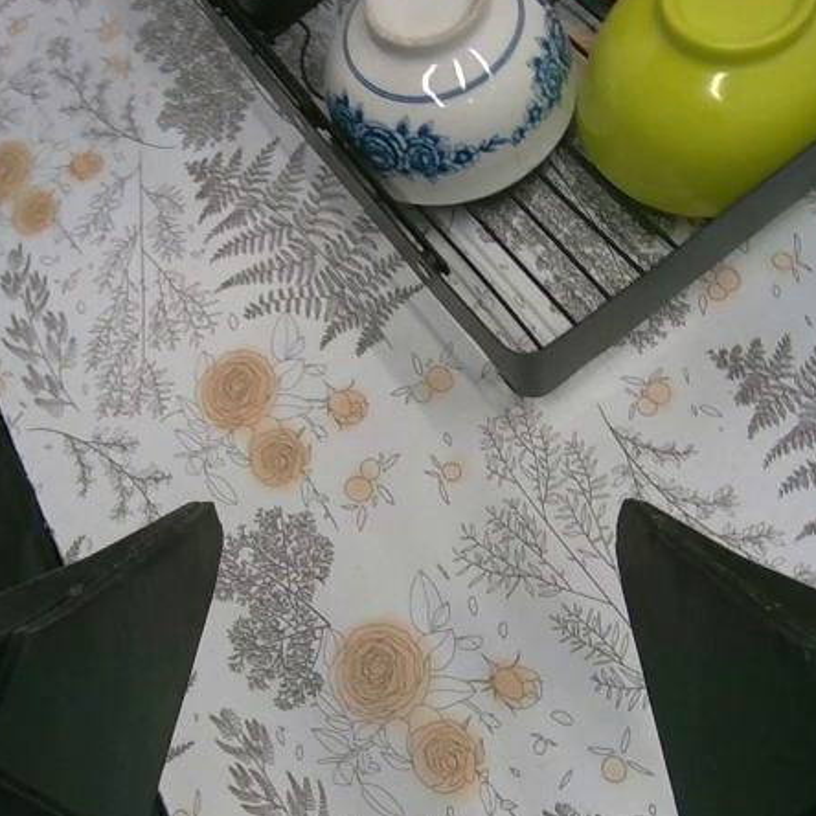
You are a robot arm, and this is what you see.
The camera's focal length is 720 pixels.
- the rack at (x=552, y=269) ahead of fingertips along the gripper's pointing direction (cm): 18
- the rack lateral offset from jaws (cm): right: 6
- left or right from the jaws to the leaf-patterned bowl at (x=449, y=68): right
- fingertips to the leaf-patterned bowl at (x=449, y=68) along approach axis (cm): 21
